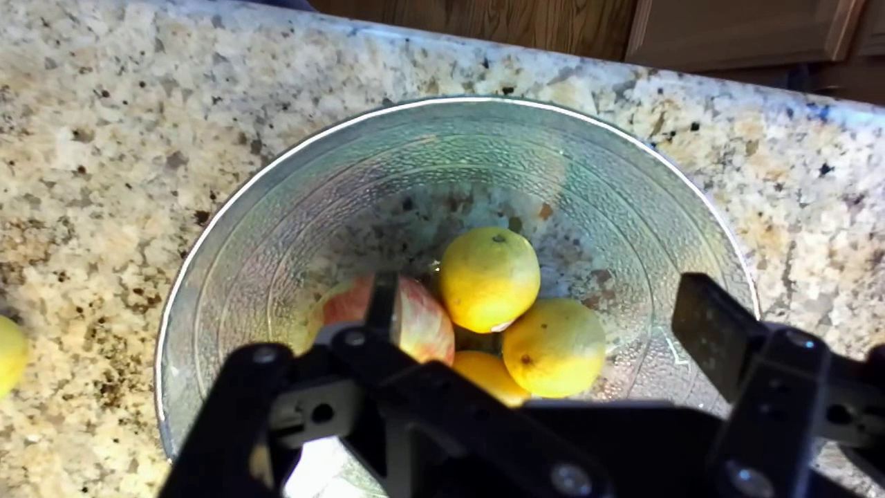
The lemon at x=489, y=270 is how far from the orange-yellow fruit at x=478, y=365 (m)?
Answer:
0.072 m
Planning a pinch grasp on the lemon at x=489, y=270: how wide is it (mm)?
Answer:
About 56 mm.
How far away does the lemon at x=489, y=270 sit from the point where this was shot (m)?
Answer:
0.271 m.
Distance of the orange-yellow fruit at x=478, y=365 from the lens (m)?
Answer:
Looks like 0.311 m.
